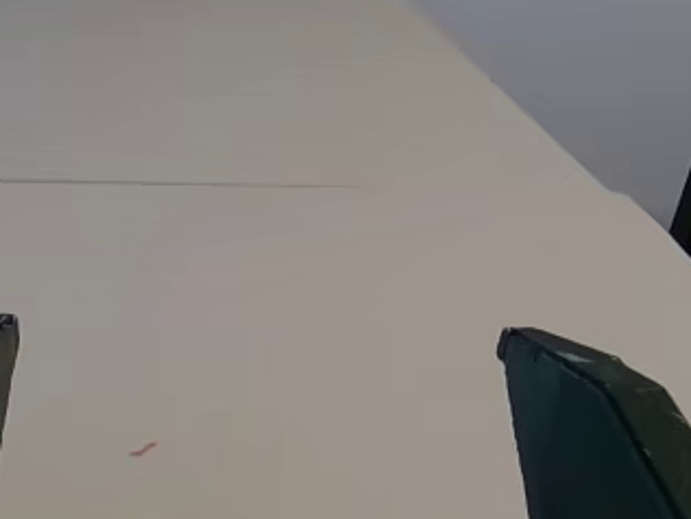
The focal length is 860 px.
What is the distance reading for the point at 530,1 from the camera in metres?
0.975

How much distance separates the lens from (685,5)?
102.3 centimetres

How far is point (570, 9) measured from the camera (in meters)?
0.991

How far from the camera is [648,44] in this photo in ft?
3.388

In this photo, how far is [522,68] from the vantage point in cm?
100.6

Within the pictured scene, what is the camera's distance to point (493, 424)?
10.58 inches
